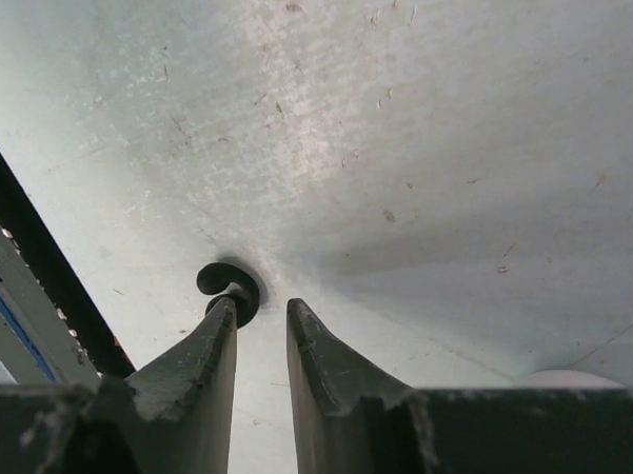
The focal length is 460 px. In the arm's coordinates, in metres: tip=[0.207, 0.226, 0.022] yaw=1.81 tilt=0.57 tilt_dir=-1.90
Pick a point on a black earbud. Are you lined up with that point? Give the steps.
Black earbud: at (228, 288)
Where the gripper would land: (284, 278)
Offset right in the picture ≈ -0.022 m
Offset up in the picture ≈ -0.009 m
Picture right, in the arm's axes = (cos(yaw), sin(yaw)) = (cos(1.81), sin(1.81)) = (-0.237, 0.972)
Picture up, in the arm's axes = (-sin(yaw), cos(yaw)) = (-0.972, -0.237)
Move = offset right × picture right + offset up × picture up = -0.022 × (-0.237, 0.972) + (-0.009) × (-0.972, -0.237) = (0.014, -0.019) m
New position = tip + move = (0.207, 0.226) + (0.014, -0.019) = (0.221, 0.207) m
Length of the move = √(0.014² + (-0.019)²) = 0.024 m
Lined up (within 0.02 m)? 0.024 ≥ 0.02, so no
